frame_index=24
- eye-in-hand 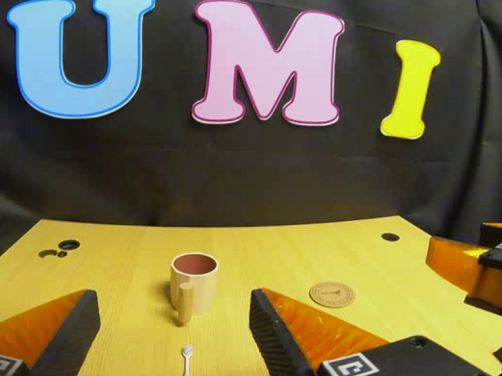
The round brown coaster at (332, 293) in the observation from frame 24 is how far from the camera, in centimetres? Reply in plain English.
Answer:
It's about 55.2 cm away.
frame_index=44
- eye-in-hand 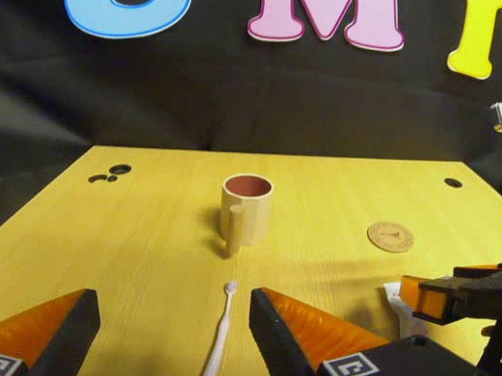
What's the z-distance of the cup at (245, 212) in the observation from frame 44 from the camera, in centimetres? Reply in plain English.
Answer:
I'd estimate 42.6 cm.
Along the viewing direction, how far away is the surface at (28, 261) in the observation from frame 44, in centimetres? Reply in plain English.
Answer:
The depth is 36.0 cm.
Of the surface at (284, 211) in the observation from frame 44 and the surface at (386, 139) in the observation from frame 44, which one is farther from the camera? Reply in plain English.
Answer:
It would be the surface at (386, 139) in the observation from frame 44.
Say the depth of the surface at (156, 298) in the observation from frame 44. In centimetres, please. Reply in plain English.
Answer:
Depth: 35.6 cm.
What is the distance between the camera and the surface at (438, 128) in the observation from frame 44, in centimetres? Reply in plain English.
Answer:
The camera is 70.7 cm from the surface at (438, 128) in the observation from frame 44.
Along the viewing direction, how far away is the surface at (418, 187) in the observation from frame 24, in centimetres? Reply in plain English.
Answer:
Maybe 88.8 cm.
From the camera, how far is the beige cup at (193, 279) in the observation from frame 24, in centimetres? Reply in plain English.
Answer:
Maybe 43.1 cm.
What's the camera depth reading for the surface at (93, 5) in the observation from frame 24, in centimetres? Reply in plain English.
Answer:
46.1 cm from the camera.
